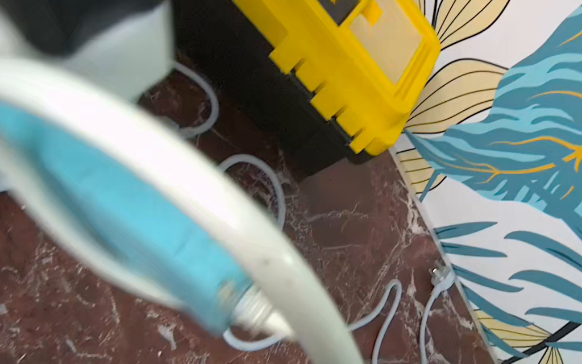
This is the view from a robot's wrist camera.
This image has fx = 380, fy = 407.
Operator: distance between the surface at (303, 180) and the surface at (382, 211)?
A: 2.6 cm B: 4.5 cm C: 13.9 cm D: 7.9 cm
Robot: C: 13.9 cm
Operator: Can you see whether the surface at (382, 211) or the surface at (306, 140) is farther from the camera?
A: the surface at (382, 211) B: the surface at (306, 140)
Robot: A: the surface at (382, 211)
Operator: Say the depth of the surface at (303, 180).
A: 78.6 cm B: 50.8 cm
Robot: B: 50.8 cm
Operator: how far away is the surface at (188, 95) from the camera in this shot
A: 7.6 cm B: 46.4 cm C: 25.4 cm D: 13.9 cm
Robot: B: 46.4 cm
